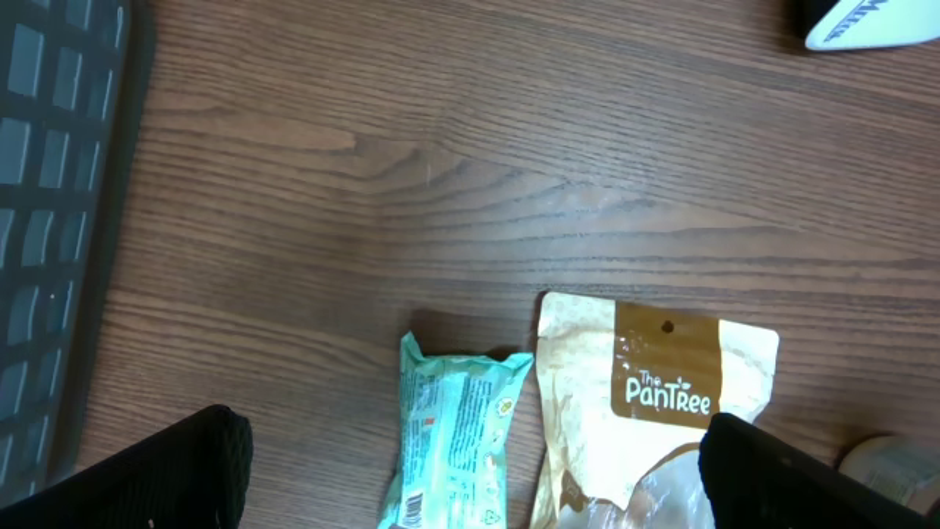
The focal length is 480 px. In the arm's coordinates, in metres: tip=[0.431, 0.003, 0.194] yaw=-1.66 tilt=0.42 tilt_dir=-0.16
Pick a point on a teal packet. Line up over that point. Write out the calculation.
Teal packet: at (458, 390)
Spot straight below the gripper: (459, 308)
Error right in the picture: about 0.000 m
Error up in the picture: about -0.042 m
Picture right, in the arm's axes = (cos(yaw), sin(yaw)) = (cos(-1.66), sin(-1.66)) = (-0.089, -0.996)
Picture up, in the arm's axes = (-sin(yaw), cos(yaw)) = (0.996, -0.089)
Move = error right * picture right + error up * picture up = 0.000 * (-0.089, -0.996) + (-0.042) * (0.996, -0.089) = (-0.042, 0.004) m
Target = tip + move = (0.431, 0.003) + (-0.042, 0.004) = (0.389, 0.007) m
Distance to move = sqrt((-0.042)^2 + 0.004^2) = 0.042 m
Lined up already (within 0.02 m)? 0.042 >= 0.02, so no
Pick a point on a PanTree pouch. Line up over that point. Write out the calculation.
PanTree pouch: at (644, 368)
Spot straight below the gripper: (459, 308)
Error right in the picture: about 0.106 m
Error up in the picture: about -0.031 m
Picture right, in the arm's axes = (cos(yaw), sin(yaw)) = (cos(-1.66), sin(-1.66)) = (-0.089, -0.996)
Picture up, in the arm's axes = (-sin(yaw), cos(yaw)) = (0.996, -0.089)
Move = error right * picture right + error up * picture up = 0.106 * (-0.089, -0.996) + (-0.031) * (0.996, -0.089) = (-0.040, -0.103) m
Target = tip + move = (0.431, 0.003) + (-0.040, -0.103) = (0.391, -0.100) m
Distance to move = sqrt((-0.040)^2 + (-0.103)^2) = 0.110 m
Lined up already (within 0.02 m)? 0.110 >= 0.02, so no
